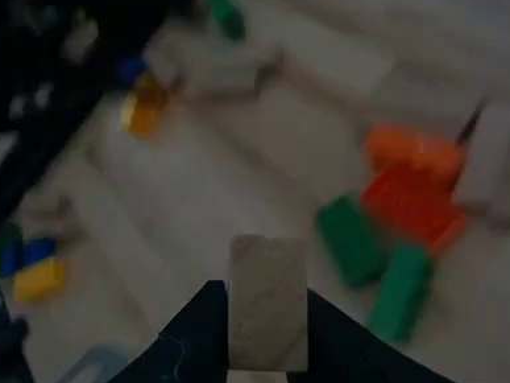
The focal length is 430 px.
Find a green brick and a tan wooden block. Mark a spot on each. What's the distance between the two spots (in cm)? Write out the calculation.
Green brick: at (345, 226), depth ≈ 31.3 cm
Tan wooden block: at (269, 336), depth ≈ 7.9 cm
Offset across the image ≈ 8.7 cm
Depth offset = 31.3 - 7.9 = 23.4 cm
Distance = √(offset across the image² + depth offset²) = √(8.7² + 23.4²) = 25.0 cm
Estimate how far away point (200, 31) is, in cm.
50.2
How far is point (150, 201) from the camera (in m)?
0.456
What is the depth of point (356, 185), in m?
0.341
